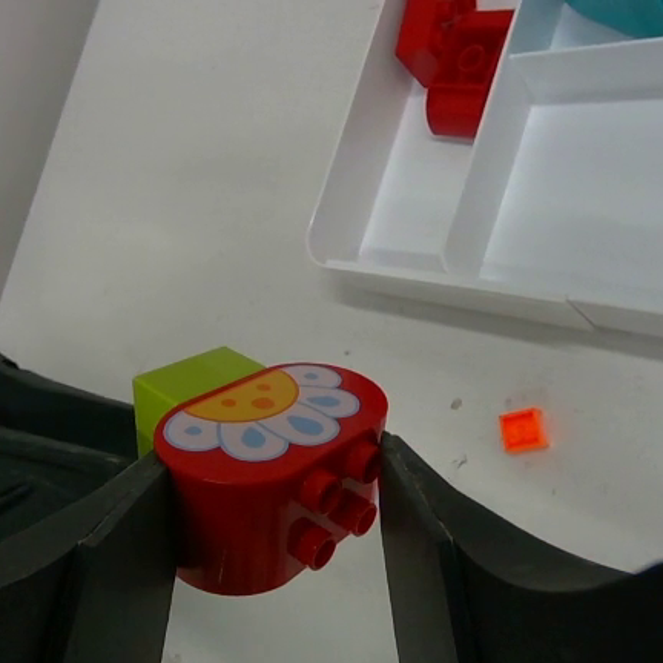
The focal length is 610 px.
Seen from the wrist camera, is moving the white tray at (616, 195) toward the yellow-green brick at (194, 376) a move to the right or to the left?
Left
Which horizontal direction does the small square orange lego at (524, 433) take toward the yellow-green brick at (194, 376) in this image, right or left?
Left
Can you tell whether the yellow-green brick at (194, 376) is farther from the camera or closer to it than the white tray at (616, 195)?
Closer
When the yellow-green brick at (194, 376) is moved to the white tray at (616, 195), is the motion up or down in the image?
Up
